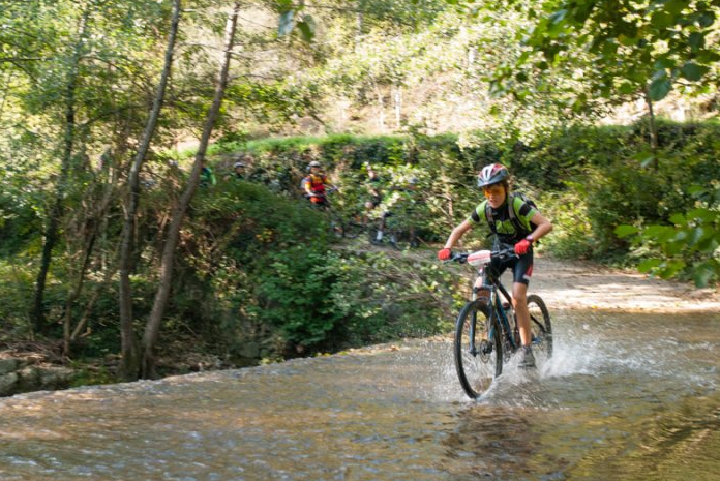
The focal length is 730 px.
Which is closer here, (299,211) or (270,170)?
(299,211)

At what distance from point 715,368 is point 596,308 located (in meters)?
5.04

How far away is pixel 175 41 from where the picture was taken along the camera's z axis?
1475 cm

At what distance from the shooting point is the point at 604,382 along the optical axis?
712 centimetres

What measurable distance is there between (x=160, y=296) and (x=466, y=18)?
9.23 metres

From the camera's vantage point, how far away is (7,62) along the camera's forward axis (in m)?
13.9

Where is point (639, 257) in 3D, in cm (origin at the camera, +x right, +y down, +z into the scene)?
(679, 40, 1796)

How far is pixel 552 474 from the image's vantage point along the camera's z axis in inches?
172

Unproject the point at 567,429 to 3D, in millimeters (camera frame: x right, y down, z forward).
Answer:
(1511, 1379, 5398)

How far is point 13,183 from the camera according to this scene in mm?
14147

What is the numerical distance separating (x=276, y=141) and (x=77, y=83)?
11458 millimetres

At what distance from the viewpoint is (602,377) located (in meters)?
7.38

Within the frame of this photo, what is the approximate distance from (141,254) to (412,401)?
11600 mm

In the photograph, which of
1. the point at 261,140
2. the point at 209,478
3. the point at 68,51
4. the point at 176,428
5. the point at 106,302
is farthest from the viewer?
the point at 261,140

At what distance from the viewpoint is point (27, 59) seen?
13738mm

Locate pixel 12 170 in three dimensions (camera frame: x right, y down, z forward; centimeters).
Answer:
(-677, -137, 1413)

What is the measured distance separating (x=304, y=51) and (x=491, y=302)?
404 inches

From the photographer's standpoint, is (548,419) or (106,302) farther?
(106,302)

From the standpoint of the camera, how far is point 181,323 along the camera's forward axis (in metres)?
17.6

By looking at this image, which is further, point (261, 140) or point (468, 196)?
point (261, 140)

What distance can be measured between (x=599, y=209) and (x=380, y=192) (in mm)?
5940

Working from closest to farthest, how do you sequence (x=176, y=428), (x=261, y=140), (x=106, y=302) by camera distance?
(x=176, y=428) → (x=106, y=302) → (x=261, y=140)

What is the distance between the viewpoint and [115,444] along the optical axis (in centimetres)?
497
